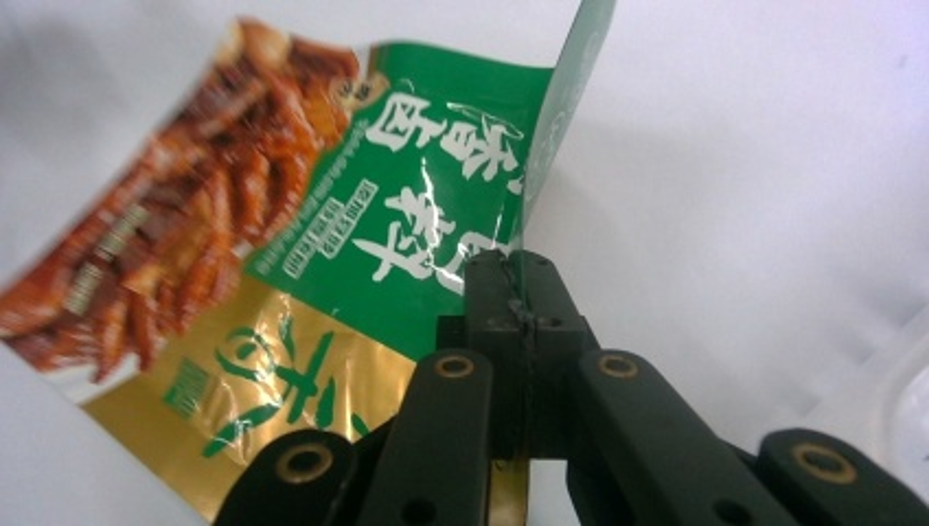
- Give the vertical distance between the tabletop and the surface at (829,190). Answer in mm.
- It's 0 millimetres up.
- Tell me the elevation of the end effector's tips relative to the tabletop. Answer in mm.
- I'd estimate 43 millimetres.
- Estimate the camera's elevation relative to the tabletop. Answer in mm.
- It's 146 millimetres up.
